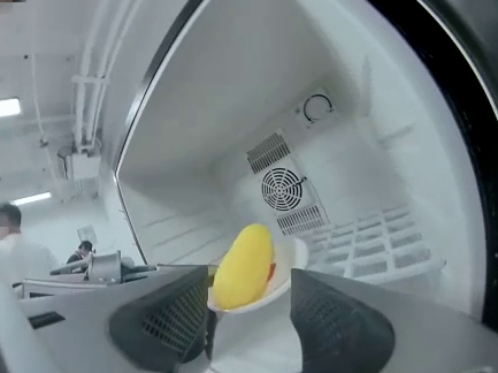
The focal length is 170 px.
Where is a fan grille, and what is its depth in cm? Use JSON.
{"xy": [281, 184], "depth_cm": 30.5}
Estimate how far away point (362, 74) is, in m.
0.091
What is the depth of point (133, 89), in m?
1.616
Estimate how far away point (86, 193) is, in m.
3.410
